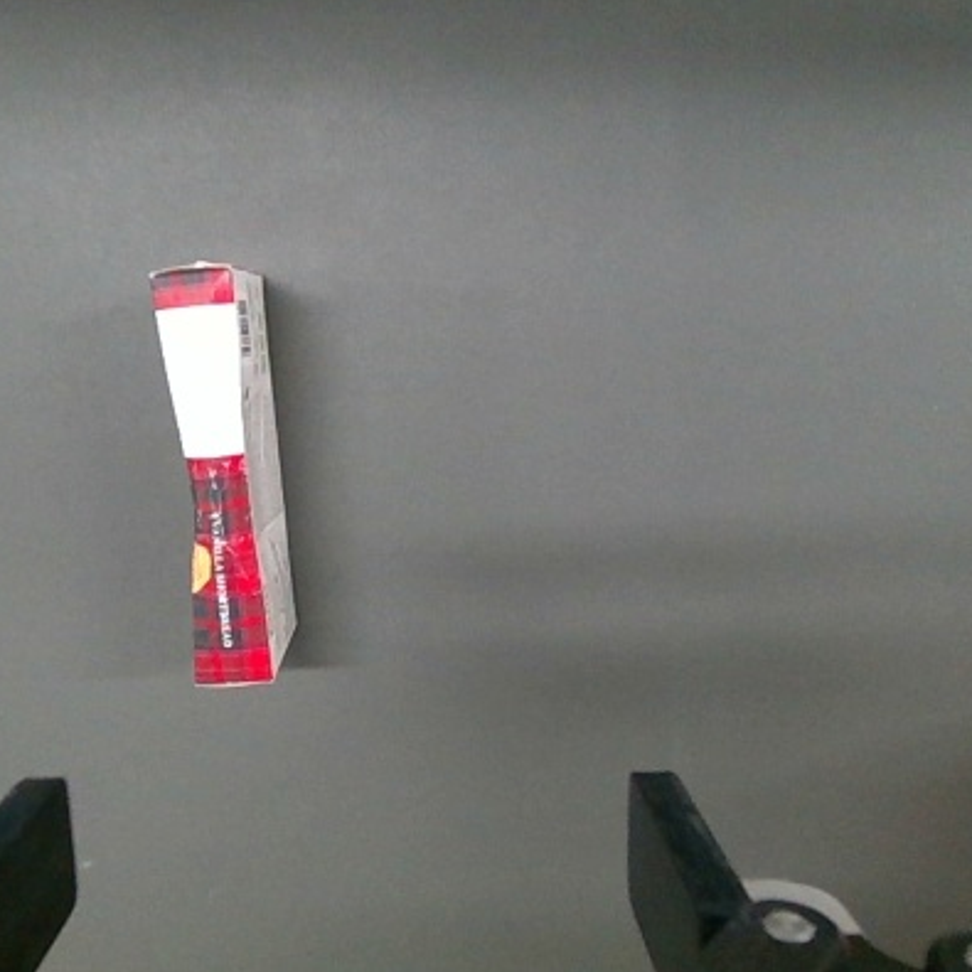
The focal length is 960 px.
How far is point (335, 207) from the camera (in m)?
0.51
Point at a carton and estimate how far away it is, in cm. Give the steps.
Pixel: (225, 478)
Endpoints: (204, 265), (251, 683)
Size in the image = √((251 − 204)² + (683 − 265)²) = 421 px
Actual size ≈ 21.3 cm
Distance from the camera = focal length × actual size ÷ size in the image = 960 × 21.3 ÷ 421 = 48.6 cm
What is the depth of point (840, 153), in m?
0.50
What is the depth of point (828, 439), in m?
0.53
